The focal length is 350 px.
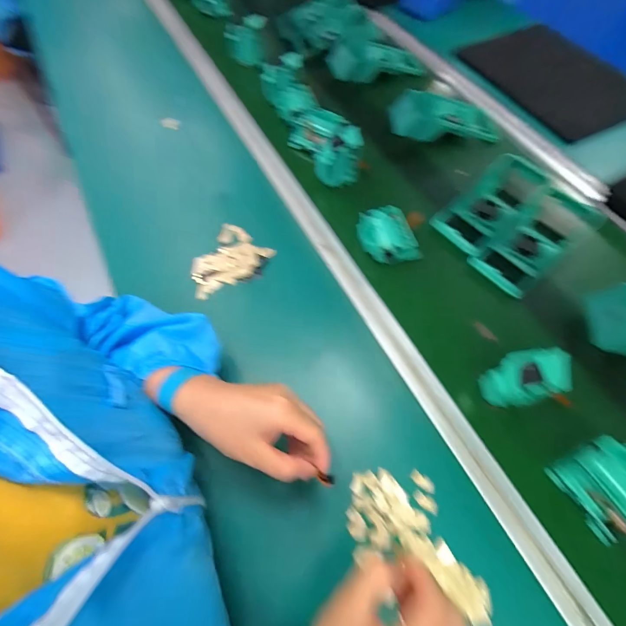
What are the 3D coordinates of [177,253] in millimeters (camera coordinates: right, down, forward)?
(-452, -198, 1154)

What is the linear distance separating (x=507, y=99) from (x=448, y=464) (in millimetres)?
728

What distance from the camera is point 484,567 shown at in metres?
0.364

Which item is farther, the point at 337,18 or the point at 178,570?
the point at 337,18

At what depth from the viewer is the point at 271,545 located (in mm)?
379

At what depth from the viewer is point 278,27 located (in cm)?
82.9

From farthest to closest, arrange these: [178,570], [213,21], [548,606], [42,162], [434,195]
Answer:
[42,162]
[213,21]
[434,195]
[548,606]
[178,570]

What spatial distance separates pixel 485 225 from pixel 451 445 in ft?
1.080

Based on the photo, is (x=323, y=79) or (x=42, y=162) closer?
(x=323, y=79)

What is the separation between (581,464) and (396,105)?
0.623 meters

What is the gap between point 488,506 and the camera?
38.1cm

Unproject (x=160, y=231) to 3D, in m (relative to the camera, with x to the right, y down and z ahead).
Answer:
(-0.492, -0.262, 1.120)

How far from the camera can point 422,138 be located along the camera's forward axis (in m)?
0.646

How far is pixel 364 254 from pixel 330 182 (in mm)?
139

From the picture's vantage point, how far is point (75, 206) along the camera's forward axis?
74.13 inches

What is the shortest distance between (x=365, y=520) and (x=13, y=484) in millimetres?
313

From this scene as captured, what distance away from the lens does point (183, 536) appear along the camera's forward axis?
265mm

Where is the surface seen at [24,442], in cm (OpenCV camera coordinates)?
(-16.2, 7.3, 19.5)

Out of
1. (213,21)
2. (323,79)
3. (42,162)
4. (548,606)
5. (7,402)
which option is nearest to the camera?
(7,402)

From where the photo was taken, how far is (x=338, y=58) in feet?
2.350

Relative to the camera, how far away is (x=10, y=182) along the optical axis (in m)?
1.768

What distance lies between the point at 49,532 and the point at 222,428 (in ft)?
0.419

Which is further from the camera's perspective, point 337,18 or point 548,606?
point 337,18
